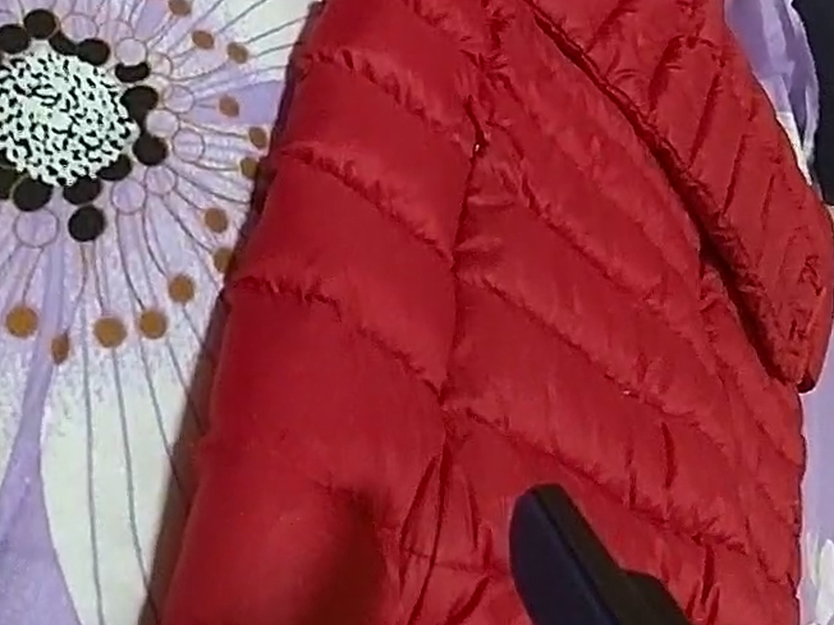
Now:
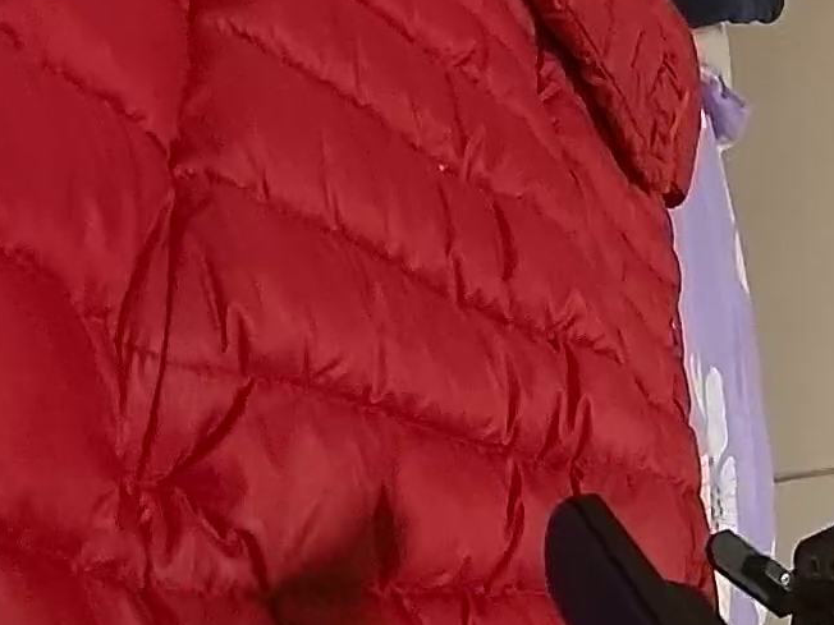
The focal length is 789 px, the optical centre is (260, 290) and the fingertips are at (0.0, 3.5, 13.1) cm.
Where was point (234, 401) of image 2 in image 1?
[476, 589]
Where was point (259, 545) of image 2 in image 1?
out of view
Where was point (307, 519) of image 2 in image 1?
out of view
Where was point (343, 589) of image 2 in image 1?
out of view
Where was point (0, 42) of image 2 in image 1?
[327, 313]
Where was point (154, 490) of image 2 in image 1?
out of view
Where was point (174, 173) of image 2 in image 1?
[443, 410]
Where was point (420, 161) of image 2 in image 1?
[612, 390]
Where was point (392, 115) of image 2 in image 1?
[595, 351]
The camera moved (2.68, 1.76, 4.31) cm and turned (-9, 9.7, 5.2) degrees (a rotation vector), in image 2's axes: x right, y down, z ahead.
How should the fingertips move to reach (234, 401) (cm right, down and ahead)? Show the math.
Same point in image 1: (476, 589)
Lens distortion: too large to triangulate
Depth by eye ~ 12.5 cm
Right of the camera = (x - centre x) * depth / focal length = (234 - 260) * 12.5 / 789 = -0.4 cm
Down from the camera = (y - centre y) * depth / focal length = (401 - 290) * 12.5 / 789 = 1.8 cm
From the fingertips = (right, down, depth) - fingertips = (-0.4, 1.8, 12.5) - (0.0, 3.5, 13.1) = (-0.4, -1.7, -0.6) cm
Between the fingers? maybe
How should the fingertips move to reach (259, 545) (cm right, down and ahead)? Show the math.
Same point in image 1: out of view, so can't triangulate
Depth by eye ~ 12.0 cm
Right of the camera = (x - centre x) * depth / focal length = (259 - 260) * 12.0 / 789 = 0.0 cm
Down from the camera = (y - centre y) * depth / focal length = (545 - 290) * 12.0 / 789 = 3.9 cm
From the fingertips = (right, down, depth) - fingertips = (0.0, 3.9, 12.0) - (0.0, 3.5, 13.1) = (0.0, 0.4, -1.1) cm
Between the fingers? yes
